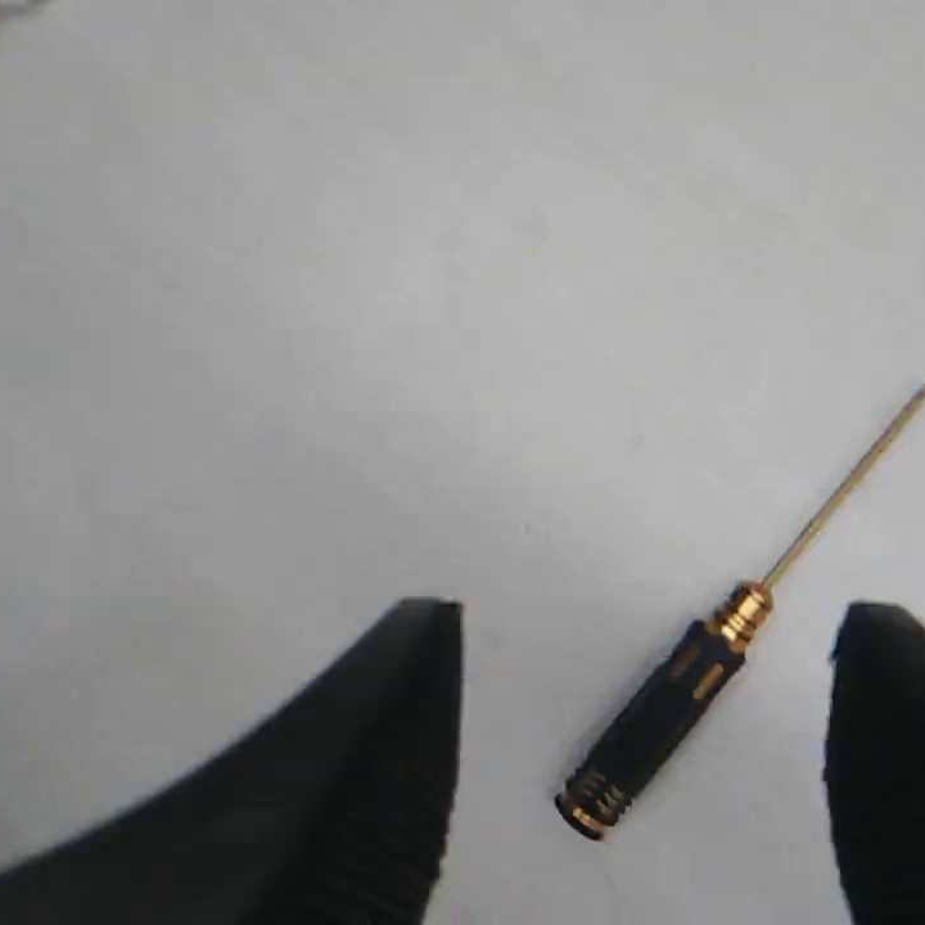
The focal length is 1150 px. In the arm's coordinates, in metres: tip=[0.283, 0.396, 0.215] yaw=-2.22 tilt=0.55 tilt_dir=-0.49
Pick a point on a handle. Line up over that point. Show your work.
Handle: at (662, 720)
Going straight down, the gripper lands at: (701, 649)
Gap right in the picture ≈ -0.011 m
Gap up in the picture ≈ -0.021 m
Picture right, in the arm's axes = (cos(yaw), sin(yaw)) = (cos(-2.22), sin(-2.22)) = (-0.605, -0.797)
Picture up, in the arm's axes = (-sin(yaw), cos(yaw)) = (0.797, -0.605)
Move = gap right × picture right + gap up × picture up = -0.011 × (-0.605, -0.797) + (-0.021) × (0.797, -0.605) = (-0.010, 0.021) m
Target = tip + move = (0.283, 0.396) + (-0.010, 0.021) = (0.273, 0.417) m
Length of the move = √((-0.010)² + 0.021²) = 0.023 m
Lined up before the move (within 0.02 m)? 0.023 ≥ 0.02, so no
